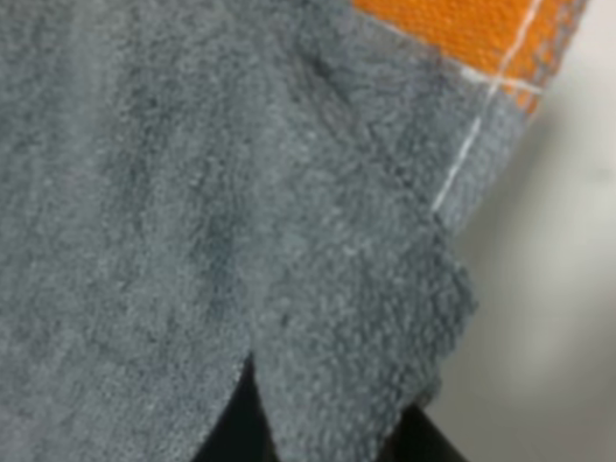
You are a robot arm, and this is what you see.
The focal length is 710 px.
| line length the surface at (418,456) to the surface at (531,284) | 9.9cm. |
| the surface at (531,284) camera distance | 17.6cm. |
| direct distance the surface at (538,401)–the surface at (418,445) | 10.9cm. |
| the surface at (613,159) depth from viewpoint | 16.8cm. |
